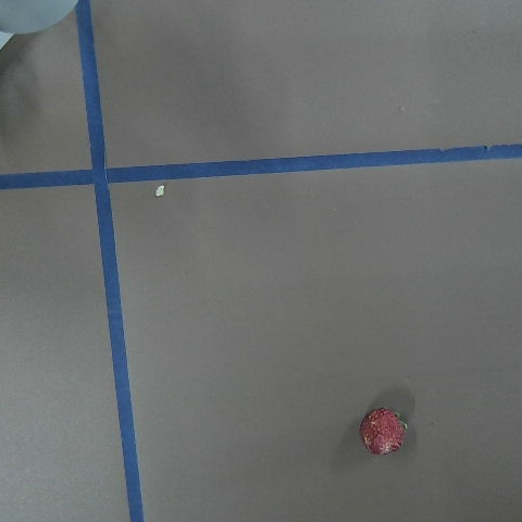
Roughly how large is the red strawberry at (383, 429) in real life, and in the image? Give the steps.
Physical size: about 3.0 cm
Edge pixels: (383, 408), (383, 454)
Apparent size = 454 - 408 = 46 px
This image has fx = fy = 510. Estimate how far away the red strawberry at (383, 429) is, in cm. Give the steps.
Depth = focal length * physical size / apparent size = 510 * 3.0 / 46 = 33.3 cm
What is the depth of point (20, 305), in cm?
34.5
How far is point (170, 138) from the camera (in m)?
0.337
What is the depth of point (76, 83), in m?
0.330
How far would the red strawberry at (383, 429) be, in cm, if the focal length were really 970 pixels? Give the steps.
Depth = focal length * physical size / apparent size = 970 * 3.0 / 46 = 63.3 cm
